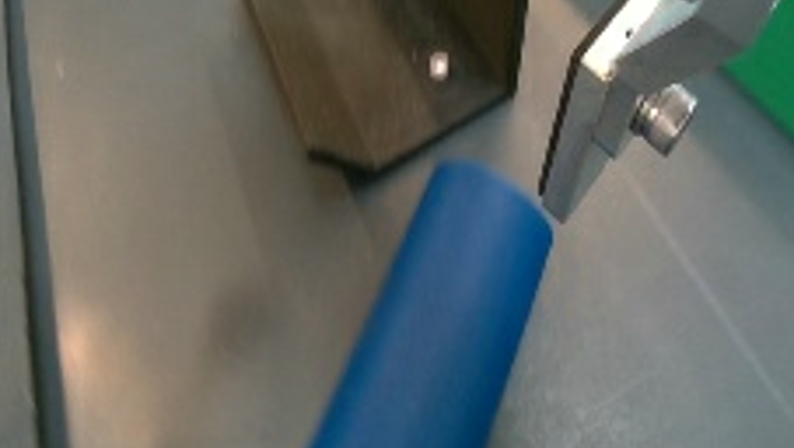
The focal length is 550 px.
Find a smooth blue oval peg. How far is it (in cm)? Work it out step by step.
Pixel: (403, 439)
Edge pixels: (365, 330), (503, 391)
Span in the image = √((503 - 365)² + (391 - 330)²) = 151 px
Physical span ≈ 4.9 cm
Depth = focal length × physical span / span in the image = 550 × 4.9 / 151 = 17.8 cm
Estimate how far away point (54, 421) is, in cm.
21.0
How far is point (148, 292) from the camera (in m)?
0.232
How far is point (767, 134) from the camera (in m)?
0.252
